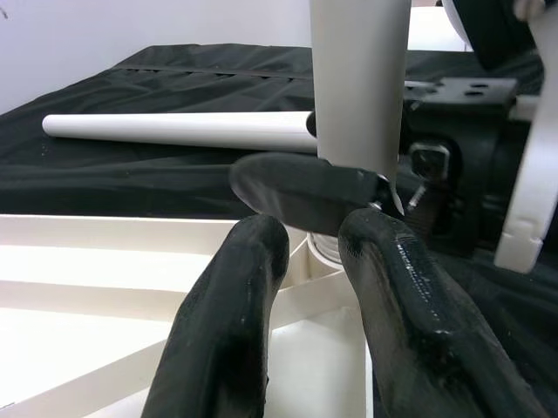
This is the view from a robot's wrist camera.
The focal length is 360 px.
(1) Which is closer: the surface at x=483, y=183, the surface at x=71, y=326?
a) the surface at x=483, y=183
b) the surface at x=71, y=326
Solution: a)
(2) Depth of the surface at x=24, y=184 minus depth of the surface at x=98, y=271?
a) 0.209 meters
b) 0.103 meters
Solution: b)
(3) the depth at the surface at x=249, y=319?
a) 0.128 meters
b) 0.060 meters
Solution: b)
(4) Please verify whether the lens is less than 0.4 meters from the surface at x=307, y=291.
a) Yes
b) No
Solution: a)
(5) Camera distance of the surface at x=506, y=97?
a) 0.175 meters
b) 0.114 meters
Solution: b)
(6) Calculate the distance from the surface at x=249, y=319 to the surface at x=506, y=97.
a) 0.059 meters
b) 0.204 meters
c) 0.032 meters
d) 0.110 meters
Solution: d)
